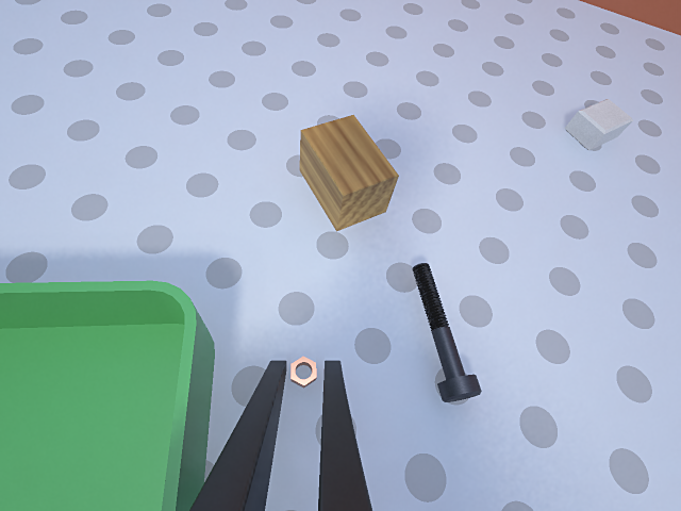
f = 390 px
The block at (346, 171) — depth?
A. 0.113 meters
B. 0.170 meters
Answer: B
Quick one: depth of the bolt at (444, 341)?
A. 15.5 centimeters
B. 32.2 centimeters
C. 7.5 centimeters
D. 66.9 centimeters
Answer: A
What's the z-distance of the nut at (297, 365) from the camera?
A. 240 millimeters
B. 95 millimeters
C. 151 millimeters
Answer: C
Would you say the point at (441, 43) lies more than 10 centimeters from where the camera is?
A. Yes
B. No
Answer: A
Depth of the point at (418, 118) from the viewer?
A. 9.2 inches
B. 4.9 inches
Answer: A
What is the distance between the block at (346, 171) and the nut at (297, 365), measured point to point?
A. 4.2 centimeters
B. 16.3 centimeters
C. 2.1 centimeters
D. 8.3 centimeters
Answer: D
